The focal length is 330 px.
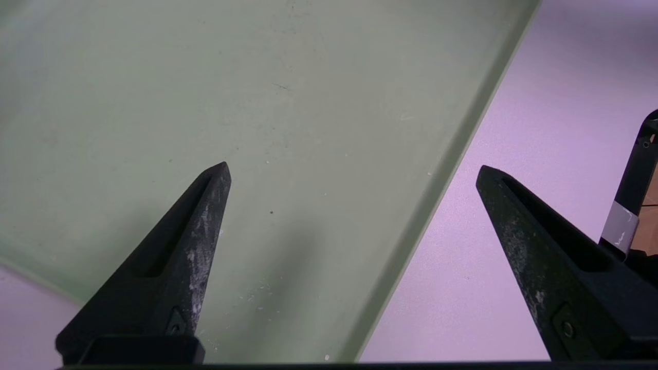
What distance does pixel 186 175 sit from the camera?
0.190 metres

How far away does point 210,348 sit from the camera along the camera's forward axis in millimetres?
180

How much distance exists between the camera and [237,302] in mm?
187

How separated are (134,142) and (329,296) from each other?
143 millimetres

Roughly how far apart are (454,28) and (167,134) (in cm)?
21.9

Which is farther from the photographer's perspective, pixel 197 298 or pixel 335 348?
pixel 335 348

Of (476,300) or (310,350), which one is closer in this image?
(310,350)

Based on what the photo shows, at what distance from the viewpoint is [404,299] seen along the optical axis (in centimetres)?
21.2

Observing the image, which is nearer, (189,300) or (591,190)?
(189,300)

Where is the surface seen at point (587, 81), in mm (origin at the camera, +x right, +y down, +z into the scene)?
(221, -90, 280)

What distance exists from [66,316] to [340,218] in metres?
0.154

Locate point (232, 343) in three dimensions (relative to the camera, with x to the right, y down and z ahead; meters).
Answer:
(-0.053, 0.087, 0.183)

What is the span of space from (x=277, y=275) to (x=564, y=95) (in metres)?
0.269

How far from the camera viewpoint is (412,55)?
0.239 m

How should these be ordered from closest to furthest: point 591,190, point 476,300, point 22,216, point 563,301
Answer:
point 563,301 < point 22,216 < point 476,300 < point 591,190

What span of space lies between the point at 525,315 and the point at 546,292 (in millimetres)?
182

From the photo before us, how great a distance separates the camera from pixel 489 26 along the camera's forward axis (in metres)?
0.260

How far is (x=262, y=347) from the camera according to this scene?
0.186m

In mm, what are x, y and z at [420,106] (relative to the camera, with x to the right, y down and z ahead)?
(65, -57, 234)

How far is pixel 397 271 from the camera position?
0.696 feet

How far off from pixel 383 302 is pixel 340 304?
28 millimetres

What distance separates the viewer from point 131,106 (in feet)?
0.617

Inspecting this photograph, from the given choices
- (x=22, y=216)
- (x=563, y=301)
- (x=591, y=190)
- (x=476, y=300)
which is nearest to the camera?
(x=563, y=301)
